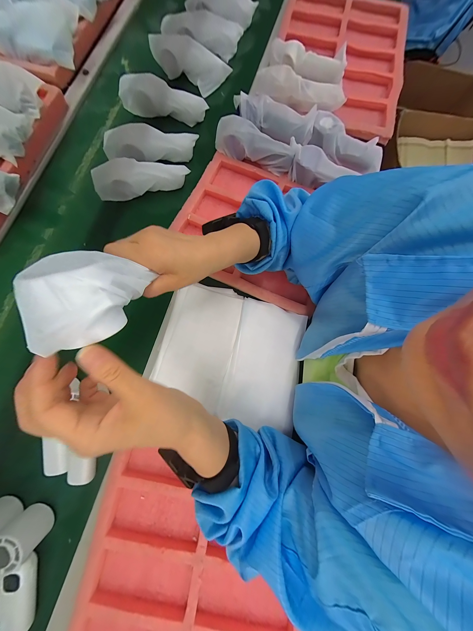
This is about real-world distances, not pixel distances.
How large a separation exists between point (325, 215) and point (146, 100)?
0.525 m

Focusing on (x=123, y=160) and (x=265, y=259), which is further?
(x=123, y=160)

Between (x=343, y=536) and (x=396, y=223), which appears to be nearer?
(x=343, y=536)

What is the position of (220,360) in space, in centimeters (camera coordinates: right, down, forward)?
(-3.2, 8.6, 38.6)

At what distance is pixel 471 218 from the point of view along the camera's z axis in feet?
0.495

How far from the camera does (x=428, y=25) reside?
799 millimetres

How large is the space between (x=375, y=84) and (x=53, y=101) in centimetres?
79.0

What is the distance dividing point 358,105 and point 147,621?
1.072 meters

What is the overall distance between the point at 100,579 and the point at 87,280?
462 millimetres

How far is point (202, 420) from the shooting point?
0.202 m

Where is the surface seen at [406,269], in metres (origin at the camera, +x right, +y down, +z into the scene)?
(0.152, -0.041, 0.178)

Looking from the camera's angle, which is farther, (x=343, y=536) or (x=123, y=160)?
(x=123, y=160)

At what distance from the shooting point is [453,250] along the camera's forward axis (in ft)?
0.533

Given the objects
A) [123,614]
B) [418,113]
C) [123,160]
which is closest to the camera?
[123,614]

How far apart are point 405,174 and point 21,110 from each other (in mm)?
734

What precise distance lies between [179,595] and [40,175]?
86.0 cm

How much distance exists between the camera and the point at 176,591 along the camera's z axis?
0.993ft

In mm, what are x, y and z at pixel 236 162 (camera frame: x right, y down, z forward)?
(-1, -337, 439)

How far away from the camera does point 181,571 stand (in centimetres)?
30.7

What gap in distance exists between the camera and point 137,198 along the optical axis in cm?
45.6

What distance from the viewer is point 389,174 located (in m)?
0.221

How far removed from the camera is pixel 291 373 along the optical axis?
38.7 centimetres

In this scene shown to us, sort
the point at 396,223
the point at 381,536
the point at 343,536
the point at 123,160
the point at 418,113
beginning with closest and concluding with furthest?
the point at 381,536 < the point at 343,536 < the point at 396,223 < the point at 123,160 < the point at 418,113
